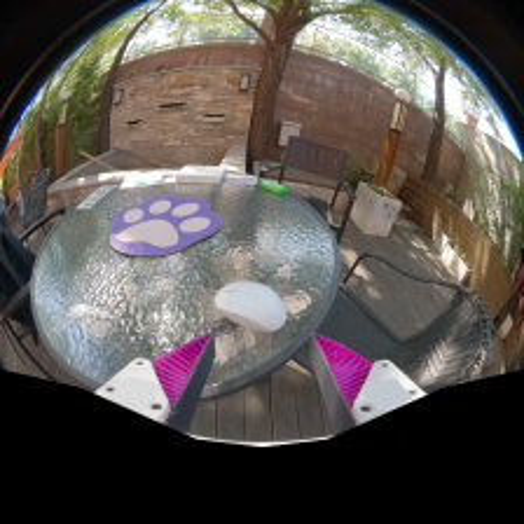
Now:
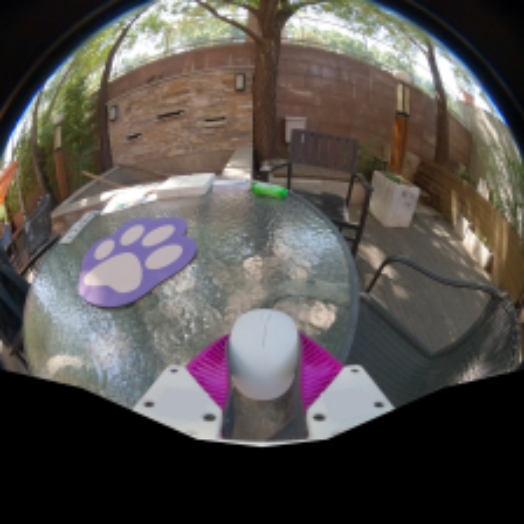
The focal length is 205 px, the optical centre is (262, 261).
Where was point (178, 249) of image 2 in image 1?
[207, 221]
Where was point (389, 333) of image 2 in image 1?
[362, 317]
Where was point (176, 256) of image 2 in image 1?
[205, 225]
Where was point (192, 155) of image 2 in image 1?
[188, 147]
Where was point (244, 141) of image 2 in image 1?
[239, 140]
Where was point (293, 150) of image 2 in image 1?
[288, 154]
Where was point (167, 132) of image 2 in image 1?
[166, 122]
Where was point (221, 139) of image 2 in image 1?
[217, 135]
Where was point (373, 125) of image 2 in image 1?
[365, 138]
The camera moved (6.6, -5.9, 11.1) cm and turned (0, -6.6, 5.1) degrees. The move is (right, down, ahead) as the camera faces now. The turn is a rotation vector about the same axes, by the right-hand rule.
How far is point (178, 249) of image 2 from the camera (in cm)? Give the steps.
Same point in image 1: (207, 221)
Lens distortion: small
Without the rotation = (207, 221) rotated by (0, 6.6, -5.1) degrees = (228, 226)
Parallax in x = 228 - 178 = 50 px
Pixels from centre = 228 - 262 = -34 px
Depth = (focal length * move right - pixels from centre * move ahead) / parallax = (205 * 6.6 - (-34) * 11.1) / 50 = (1353 - (-377.4)) / 50 = 1730.4 / 50 = 34.6 cm
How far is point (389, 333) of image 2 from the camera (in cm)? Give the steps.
Same point in image 1: (362, 317)
Lens distortion: too large to triangulate
Depth ≈ 56.4 cm
